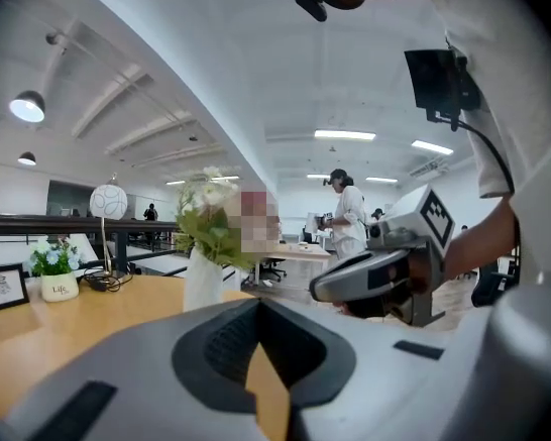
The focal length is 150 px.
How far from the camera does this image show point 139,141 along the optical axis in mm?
3209

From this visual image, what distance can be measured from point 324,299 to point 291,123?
406.5 centimetres

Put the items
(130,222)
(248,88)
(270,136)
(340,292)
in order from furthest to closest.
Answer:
(270,136) → (248,88) → (130,222) → (340,292)

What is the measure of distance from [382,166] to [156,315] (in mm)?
6470

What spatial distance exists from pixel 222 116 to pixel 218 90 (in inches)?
13.15

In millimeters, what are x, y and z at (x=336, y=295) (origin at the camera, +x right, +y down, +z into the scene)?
(57, 68, 129)

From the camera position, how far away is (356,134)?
8.374 feet

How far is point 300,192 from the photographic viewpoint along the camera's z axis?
6.062m

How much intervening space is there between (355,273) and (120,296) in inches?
23.56

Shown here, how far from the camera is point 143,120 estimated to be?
2.621 m

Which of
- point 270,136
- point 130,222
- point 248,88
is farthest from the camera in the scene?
point 270,136

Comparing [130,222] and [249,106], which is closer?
[130,222]

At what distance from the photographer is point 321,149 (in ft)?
14.356

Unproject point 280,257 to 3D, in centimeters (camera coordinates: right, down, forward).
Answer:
(4.8, 36.7, 147.4)

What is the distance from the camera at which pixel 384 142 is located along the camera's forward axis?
3.601 metres

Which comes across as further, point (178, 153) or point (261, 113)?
point (178, 153)

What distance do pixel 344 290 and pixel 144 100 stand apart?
4309 mm

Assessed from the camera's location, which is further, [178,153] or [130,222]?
[178,153]

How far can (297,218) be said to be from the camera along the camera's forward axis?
6.059 m

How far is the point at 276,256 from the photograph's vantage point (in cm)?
147.5

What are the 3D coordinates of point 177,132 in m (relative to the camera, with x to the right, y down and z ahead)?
(-2.493, -2.341, 3.174)

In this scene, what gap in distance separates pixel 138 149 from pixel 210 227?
592.7 centimetres

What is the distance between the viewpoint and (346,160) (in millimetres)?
4875
